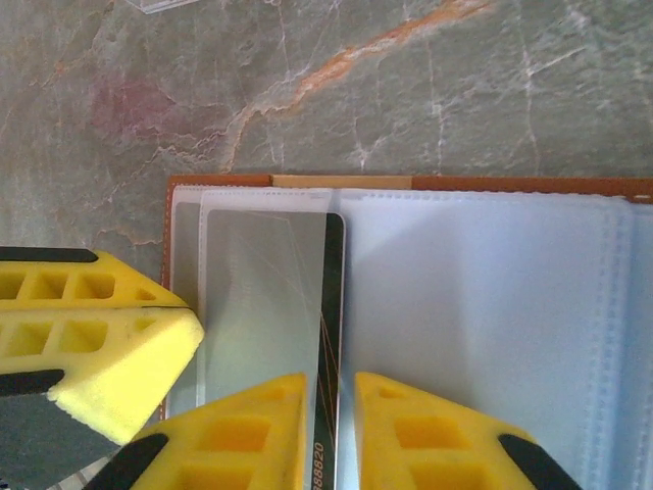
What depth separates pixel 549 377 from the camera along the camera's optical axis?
71 millimetres

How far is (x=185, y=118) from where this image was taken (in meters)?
0.15

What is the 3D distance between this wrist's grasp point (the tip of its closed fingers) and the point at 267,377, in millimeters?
28

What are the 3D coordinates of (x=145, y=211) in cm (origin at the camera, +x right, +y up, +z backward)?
(-7.8, 1.3, -16.7)

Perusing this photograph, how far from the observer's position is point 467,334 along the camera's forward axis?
0.261ft

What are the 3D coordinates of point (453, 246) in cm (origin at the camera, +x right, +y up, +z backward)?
(2.5, -0.1, -8.1)

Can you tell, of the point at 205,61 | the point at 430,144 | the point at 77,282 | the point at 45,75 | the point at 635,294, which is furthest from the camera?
the point at 45,75

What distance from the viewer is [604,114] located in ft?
0.22

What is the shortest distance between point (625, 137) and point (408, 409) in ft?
0.20

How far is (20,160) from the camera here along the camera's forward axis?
269 millimetres

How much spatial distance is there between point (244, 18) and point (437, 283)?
10.2 cm

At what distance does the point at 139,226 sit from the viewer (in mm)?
171

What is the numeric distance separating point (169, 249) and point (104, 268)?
0.03 m

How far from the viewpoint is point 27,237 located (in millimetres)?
268

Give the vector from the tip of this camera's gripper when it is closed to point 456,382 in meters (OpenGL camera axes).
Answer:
(0.025, 0.006, 0.012)

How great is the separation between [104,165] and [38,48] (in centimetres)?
11.7

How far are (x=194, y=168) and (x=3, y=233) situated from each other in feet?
0.84

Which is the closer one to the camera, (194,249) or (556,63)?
(556,63)

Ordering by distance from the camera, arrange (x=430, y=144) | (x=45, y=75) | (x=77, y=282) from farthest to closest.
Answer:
(x=45, y=75) → (x=77, y=282) → (x=430, y=144)

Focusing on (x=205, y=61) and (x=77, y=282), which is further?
(x=205, y=61)

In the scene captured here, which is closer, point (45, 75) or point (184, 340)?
point (184, 340)

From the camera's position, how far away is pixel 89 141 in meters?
0.20

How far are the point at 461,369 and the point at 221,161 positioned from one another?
0.10 metres

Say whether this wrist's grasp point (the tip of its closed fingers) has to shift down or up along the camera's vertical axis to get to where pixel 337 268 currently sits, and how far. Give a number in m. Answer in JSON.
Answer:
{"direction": "up", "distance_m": 0.029}

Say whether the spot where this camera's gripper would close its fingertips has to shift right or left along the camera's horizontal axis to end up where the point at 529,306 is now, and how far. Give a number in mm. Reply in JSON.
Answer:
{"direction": "right", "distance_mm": 36}

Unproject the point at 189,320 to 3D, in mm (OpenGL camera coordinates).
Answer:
(-42, -23, -118)

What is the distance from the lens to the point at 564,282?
0.07m
